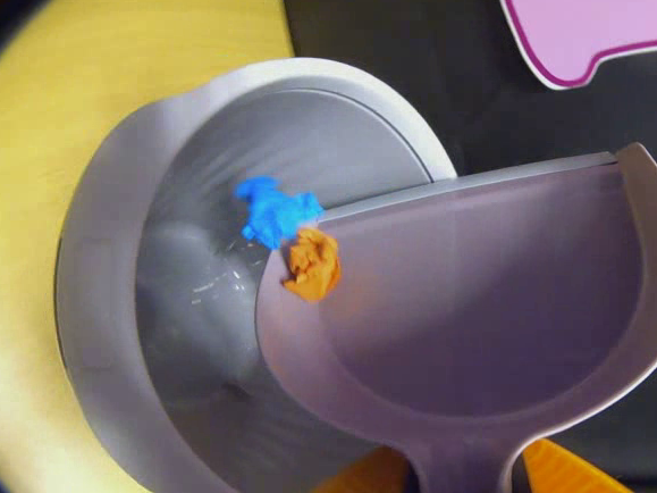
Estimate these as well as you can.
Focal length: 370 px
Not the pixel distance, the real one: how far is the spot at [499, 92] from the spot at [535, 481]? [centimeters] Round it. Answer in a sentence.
A string stretched from the spot at [499, 92] to the spot at [535, 481] would measure 33 cm.

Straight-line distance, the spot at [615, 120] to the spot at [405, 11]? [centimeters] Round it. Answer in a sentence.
The Euclidean distance from the spot at [615, 120] to the spot at [405, 11] measures 26 cm.

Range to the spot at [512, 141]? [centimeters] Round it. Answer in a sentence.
Seen from the camera, the spot at [512, 141] lies at a depth of 29 cm.

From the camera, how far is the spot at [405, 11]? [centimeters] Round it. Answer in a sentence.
From where the picture was taken, the spot at [405, 11] is about 33 cm away.

